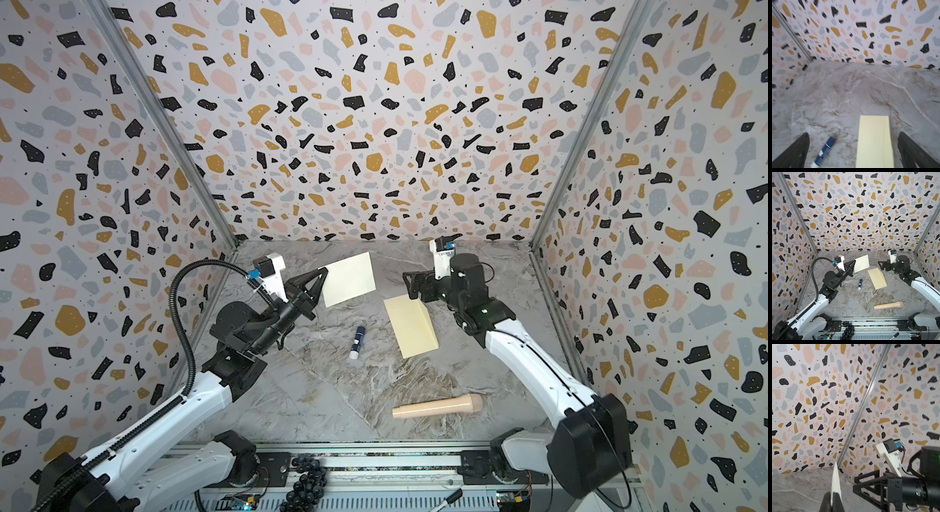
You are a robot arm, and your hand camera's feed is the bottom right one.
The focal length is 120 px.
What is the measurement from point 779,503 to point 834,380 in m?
0.608

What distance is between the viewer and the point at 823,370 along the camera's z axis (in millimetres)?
577

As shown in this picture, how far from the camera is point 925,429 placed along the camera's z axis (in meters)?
0.740

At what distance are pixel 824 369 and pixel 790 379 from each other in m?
0.177

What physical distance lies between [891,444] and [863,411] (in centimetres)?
62.9

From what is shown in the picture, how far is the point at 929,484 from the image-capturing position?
0.964 feet

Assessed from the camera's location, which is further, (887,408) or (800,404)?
(887,408)

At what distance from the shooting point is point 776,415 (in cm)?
46.6

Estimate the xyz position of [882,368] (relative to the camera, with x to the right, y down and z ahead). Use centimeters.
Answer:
(17.0, -38.3, 88.8)

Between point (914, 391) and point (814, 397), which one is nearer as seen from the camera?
point (814, 397)

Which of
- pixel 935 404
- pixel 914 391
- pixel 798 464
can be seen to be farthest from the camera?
pixel 914 391

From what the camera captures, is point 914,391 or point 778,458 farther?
point 914,391

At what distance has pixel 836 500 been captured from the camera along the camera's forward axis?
79 millimetres

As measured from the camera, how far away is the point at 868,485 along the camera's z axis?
262mm

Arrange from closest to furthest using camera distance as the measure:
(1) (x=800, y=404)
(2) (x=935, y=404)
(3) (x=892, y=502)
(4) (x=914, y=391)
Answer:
(3) (x=892, y=502)
(1) (x=800, y=404)
(2) (x=935, y=404)
(4) (x=914, y=391)

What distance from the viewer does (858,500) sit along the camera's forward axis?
26.84 inches

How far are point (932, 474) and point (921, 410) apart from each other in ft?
1.803

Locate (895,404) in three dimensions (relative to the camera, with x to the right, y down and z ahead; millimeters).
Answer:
(239, -135, 826)

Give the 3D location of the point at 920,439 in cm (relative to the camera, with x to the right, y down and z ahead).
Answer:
(35.0, 6.4, 74.0)

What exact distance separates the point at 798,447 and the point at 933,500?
594 millimetres

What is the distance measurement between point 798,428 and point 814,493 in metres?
0.323

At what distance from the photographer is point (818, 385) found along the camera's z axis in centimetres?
58.3

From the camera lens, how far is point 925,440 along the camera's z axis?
0.730m
